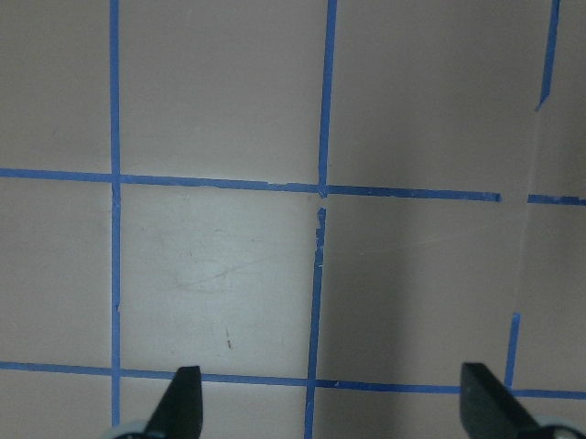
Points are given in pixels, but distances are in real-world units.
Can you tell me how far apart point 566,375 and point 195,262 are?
1.540 feet

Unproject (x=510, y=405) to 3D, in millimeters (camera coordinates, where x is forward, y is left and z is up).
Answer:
(115, -59, -50)

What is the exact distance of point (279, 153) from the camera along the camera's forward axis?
484mm

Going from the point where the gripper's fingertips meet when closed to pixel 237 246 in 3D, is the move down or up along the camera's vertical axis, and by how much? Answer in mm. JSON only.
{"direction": "up", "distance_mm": 28}

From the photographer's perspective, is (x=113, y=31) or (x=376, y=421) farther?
(x=376, y=421)

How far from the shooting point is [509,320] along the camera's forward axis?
50.6cm

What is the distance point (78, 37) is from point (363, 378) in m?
0.515

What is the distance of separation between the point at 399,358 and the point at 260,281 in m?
0.193

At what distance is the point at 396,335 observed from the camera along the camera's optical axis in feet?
1.674

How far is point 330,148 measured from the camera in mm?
483

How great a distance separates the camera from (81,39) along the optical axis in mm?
471

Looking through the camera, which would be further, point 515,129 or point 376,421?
point 376,421

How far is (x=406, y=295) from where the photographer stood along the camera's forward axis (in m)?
0.504

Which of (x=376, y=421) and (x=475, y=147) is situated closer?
(x=475, y=147)

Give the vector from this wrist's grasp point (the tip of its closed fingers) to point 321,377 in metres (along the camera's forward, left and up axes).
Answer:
(0.359, -0.020, -0.133)

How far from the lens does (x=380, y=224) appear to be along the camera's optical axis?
493 mm

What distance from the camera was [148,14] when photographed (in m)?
0.467

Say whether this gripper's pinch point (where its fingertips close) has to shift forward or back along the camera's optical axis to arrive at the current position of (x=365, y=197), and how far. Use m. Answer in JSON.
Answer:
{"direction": "forward", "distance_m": 0.329}

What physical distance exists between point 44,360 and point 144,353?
4.92 inches

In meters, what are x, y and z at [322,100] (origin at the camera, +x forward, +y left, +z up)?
(0.476, -0.031, 0.136)

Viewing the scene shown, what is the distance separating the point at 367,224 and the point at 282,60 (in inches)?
8.19

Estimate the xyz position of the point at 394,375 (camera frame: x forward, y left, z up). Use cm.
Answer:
(51.7, -12.0, -18.8)

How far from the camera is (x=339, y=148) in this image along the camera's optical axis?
1.583ft

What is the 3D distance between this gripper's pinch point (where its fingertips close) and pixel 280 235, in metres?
0.340

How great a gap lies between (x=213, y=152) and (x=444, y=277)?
306mm
